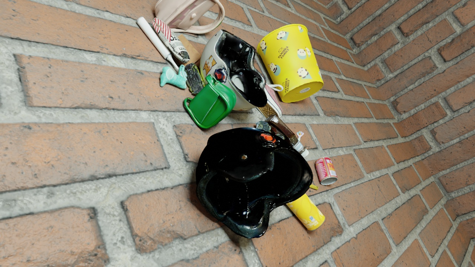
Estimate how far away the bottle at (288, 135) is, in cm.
123.2
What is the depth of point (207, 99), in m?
0.930
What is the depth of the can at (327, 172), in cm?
131.4
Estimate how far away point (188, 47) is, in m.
1.093
